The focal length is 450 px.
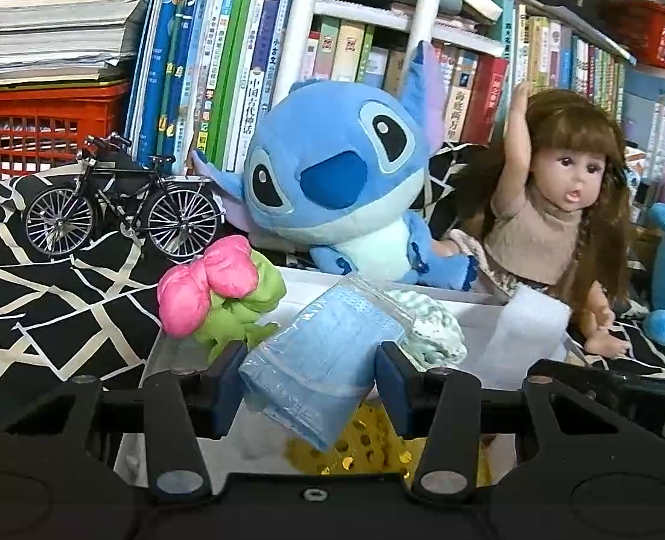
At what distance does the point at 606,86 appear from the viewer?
478 mm

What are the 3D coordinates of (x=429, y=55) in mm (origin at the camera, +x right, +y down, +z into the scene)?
(86, -185, 355)

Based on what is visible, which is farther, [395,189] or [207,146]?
[207,146]

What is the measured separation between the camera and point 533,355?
30.2cm

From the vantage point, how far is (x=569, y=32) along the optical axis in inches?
17.34

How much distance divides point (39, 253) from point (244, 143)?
0.216 m

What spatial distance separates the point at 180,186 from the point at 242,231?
2.92 inches

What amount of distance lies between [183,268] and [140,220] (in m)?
0.141

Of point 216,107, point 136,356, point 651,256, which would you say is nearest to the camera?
point 136,356

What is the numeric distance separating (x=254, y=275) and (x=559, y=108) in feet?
0.968

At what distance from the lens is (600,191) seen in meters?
0.363

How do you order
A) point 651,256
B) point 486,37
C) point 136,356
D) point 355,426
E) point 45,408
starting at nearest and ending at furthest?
1. point 45,408
2. point 355,426
3. point 136,356
4. point 486,37
5. point 651,256

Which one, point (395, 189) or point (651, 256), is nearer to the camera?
point (395, 189)

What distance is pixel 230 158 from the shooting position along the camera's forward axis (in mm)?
411

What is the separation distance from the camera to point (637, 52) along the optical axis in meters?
0.491

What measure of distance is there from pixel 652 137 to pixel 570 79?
14.1 centimetres

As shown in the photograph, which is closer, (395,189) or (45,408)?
(45,408)

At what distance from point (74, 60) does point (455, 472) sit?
1.221ft

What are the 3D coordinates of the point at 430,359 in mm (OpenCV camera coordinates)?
(54, 50, 243)

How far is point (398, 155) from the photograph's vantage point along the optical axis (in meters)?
0.314

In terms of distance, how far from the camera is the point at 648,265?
1.565ft

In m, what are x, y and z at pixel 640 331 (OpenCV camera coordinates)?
(0.358, 0.077, 0.431)

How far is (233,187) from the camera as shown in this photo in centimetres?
37.1
